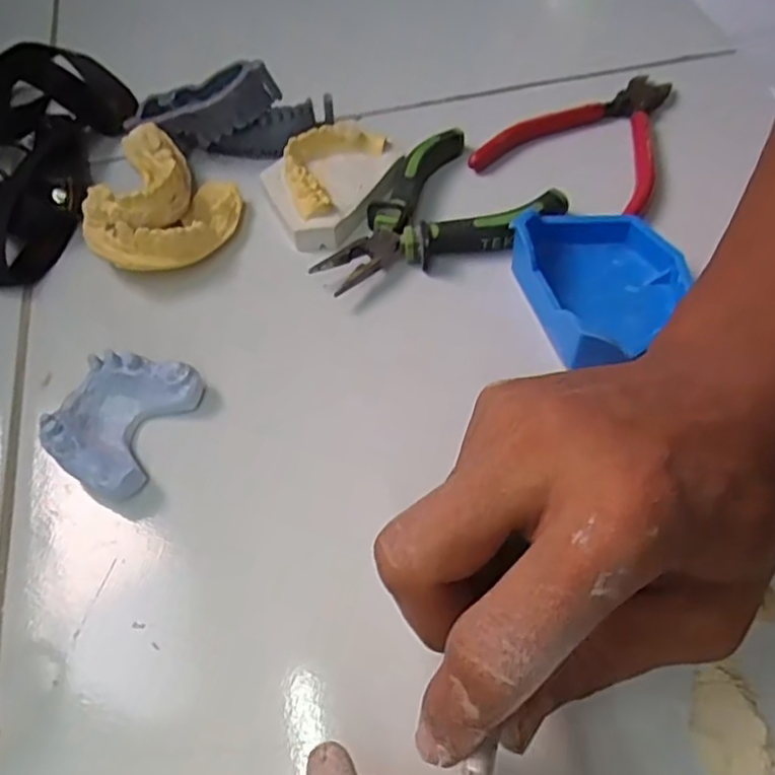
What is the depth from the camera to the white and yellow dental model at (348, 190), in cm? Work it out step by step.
Edge pixels: (389, 140), (296, 247)
Actual size parallel to the image plane ~ 6.8 cm
Size in pixels = sqrt((389 - 296)**2 + (247 - 140)**2) = 142 px
Focal length ~ 690 px
Distance from the camera = focal length * actual size / size in pixels = 690 * 6.8 / 142 = 33.0 cm
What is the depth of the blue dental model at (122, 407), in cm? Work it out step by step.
Edge pixels: (184, 362), (95, 493)
Actual size parallel to the image plane ~ 6.1 cm
Size in pixels = sqrt((184 - 95)**2 + (493 - 362)**2) = 158 px
Distance from the camera = focal length * actual size / size in pixels = 690 * 6.1 / 158 = 26.6 cm
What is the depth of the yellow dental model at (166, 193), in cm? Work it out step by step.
Edge pixels: (121, 142), (236, 230)
Actual size parallel to the image plane ~ 6.7 cm
Size in pixels = sqrt((236 - 121)**2 + (230 - 142)**2) = 145 px
Distance from the camera = focal length * actual size / size in pixels = 690 * 6.7 / 145 = 31.9 cm
